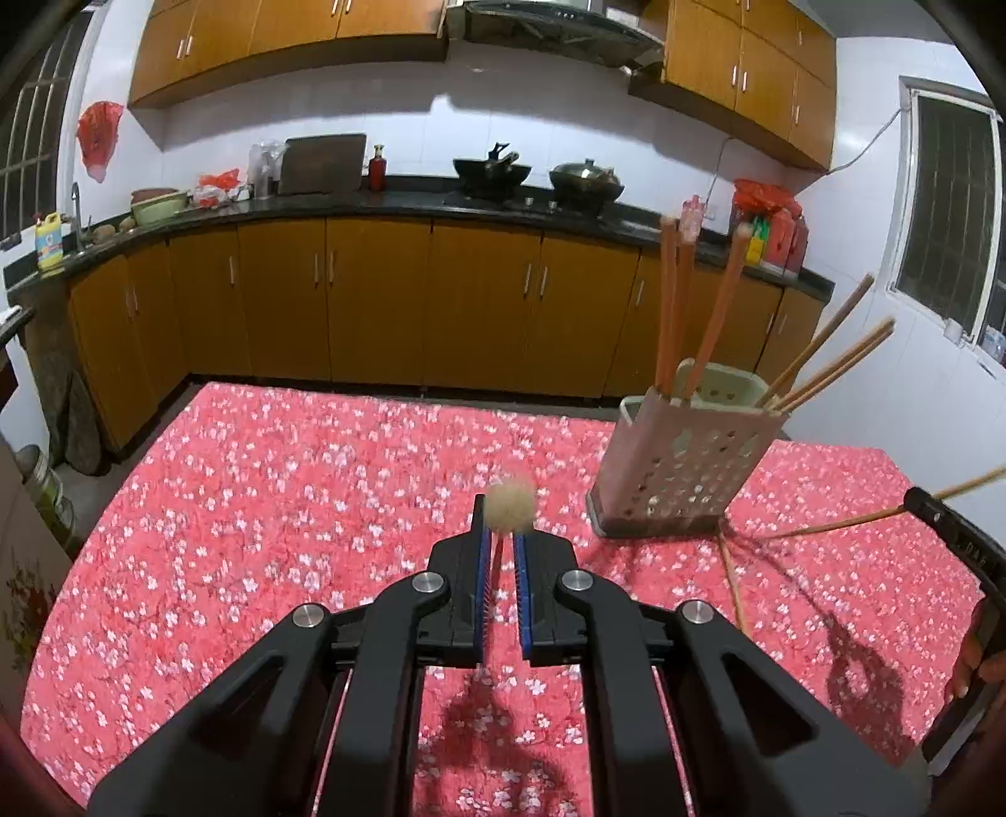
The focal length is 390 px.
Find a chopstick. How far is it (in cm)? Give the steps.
Pixel: (508, 501)
Edges: (484, 505), (537, 505)
Size in the image = 537 − 484 = 53 px
Real size ≈ 1.6 cm
Depth = focal length × real size / size in the image = 390 × 1.6 / 53 = 11.8 cm
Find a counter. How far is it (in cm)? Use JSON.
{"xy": [398, 205], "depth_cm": 114.9}
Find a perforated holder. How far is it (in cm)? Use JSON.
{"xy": [676, 469], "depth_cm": 26.4}
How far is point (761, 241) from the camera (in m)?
1.554
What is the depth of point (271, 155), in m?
1.270
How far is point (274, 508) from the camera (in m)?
0.272
